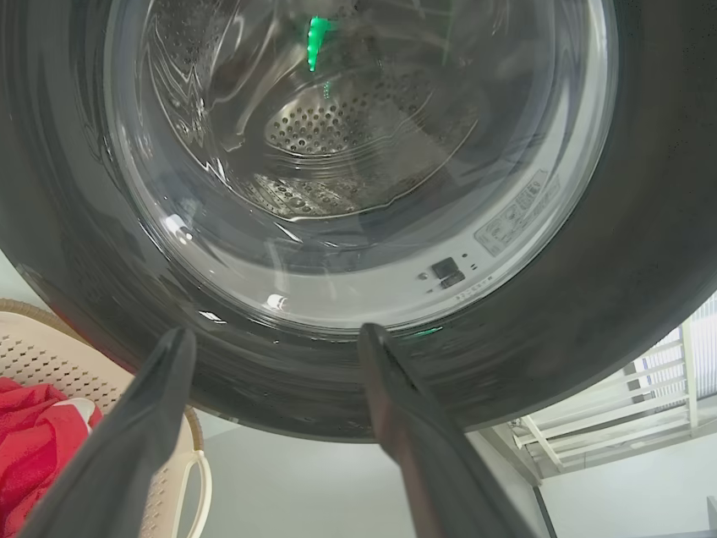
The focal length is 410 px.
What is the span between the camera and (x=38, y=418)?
1.172 feet

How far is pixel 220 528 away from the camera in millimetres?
655

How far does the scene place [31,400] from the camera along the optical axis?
0.377 metres

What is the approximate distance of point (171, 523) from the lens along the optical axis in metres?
0.434
